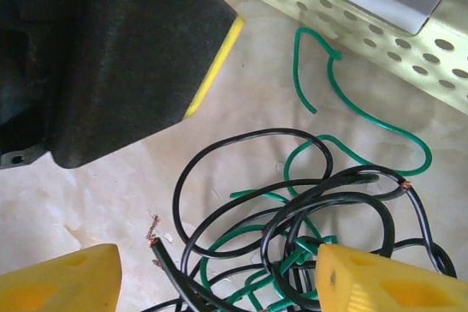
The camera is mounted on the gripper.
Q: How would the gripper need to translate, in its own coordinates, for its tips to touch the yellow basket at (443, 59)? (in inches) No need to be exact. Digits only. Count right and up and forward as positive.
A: 4, 1, 3
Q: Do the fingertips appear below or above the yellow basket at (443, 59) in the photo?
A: below
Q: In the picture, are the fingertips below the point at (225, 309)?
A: no
